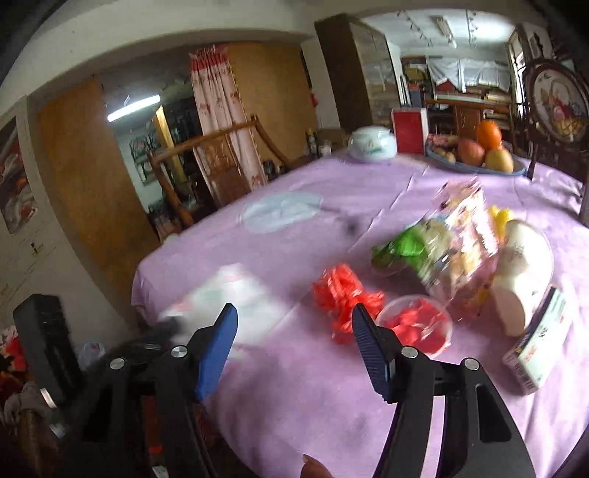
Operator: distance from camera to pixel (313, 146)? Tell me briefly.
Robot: Looks like 2372 mm.
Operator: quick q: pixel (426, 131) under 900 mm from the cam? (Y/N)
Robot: Y
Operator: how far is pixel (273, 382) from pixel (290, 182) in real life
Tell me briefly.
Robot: About 449 mm.
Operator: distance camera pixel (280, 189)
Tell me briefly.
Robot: 493 mm.
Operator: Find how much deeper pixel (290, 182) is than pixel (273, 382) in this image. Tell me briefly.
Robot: Estimated 368 mm.
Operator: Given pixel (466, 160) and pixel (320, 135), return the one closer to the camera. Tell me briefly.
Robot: Closer: pixel (466, 160)
